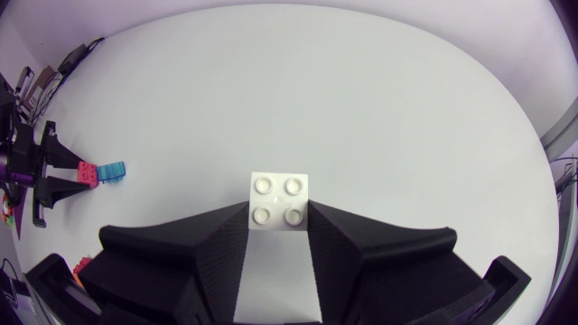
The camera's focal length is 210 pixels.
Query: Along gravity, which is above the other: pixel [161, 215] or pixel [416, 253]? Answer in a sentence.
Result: It's pixel [416, 253].
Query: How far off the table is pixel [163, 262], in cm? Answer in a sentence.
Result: Its height is 14.4 centimeters.
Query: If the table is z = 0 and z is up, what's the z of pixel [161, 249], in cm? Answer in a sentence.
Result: It's 14.6 centimeters up.
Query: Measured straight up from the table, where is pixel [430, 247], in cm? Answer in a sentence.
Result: Its height is 14.0 centimeters.
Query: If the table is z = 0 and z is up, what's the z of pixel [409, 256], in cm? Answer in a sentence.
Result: Its height is 14.0 centimeters.
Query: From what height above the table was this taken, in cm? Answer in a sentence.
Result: It's 18.6 centimeters up.
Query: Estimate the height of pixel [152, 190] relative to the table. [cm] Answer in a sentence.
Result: It's 0.0 centimeters up.
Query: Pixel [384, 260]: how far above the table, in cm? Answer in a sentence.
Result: Its height is 14.0 centimeters.
